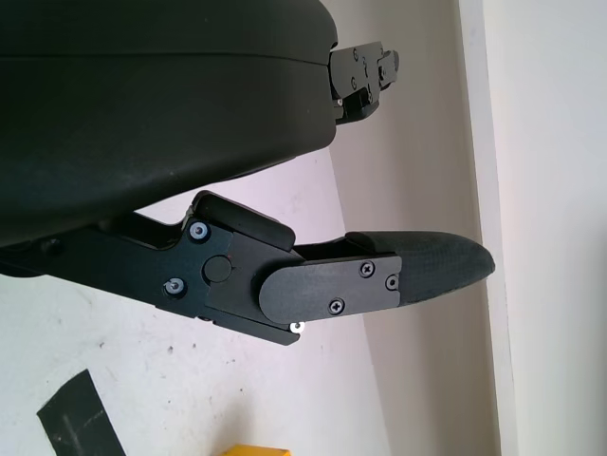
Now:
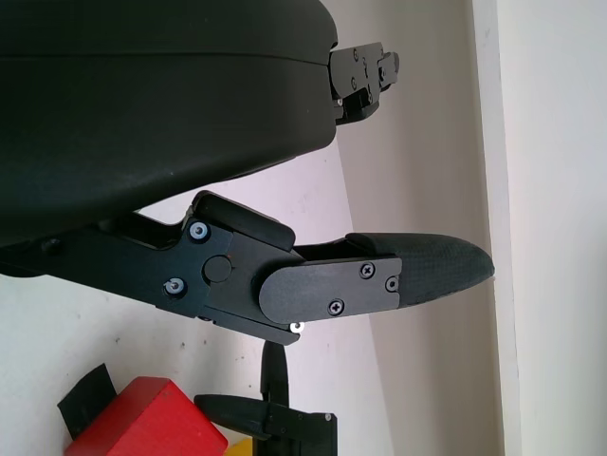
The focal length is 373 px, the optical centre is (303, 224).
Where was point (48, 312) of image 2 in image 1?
[27, 317]
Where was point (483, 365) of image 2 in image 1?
[477, 364]
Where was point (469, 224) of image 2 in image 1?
[460, 223]
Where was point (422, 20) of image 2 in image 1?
[410, 20]
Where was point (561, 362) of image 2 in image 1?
[553, 359]
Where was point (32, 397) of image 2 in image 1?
[10, 406]
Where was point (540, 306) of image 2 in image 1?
[532, 304]
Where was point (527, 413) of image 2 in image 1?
[522, 411]
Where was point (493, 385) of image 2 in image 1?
[487, 383]
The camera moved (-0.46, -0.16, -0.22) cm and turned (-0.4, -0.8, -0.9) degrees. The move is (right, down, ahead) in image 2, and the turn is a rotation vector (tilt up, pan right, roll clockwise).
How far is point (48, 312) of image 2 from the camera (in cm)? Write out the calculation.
In image 1: (27, 317)
Lens distortion: small
Without the rotation = (27, 317) rotated by (0.4, 0.8, 0.9) degrees = (34, 309)
Shift in x = 34 - 48 = -14 px
Pixels from centre = 34 - 303 = -269 px
Depth = (focal length * move right - pixels from centre * move ahead) / shift = (373 * (-0.46) - (-269) * (-0.22)) / (-14) = (-171.58 - 59.18) / (-14) = -230.76 / (-14) = 16.5 cm
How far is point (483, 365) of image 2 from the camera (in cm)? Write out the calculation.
In image 1: (477, 364)
Lens distortion: small
Without the rotation = (477, 364) rotated by (0.4, 0.8, 0.9) degrees = (481, 365)
Shift in x = 481 - 483 = -2 px, too small to triangulate
Estimated depth ≈ 64.7 cm
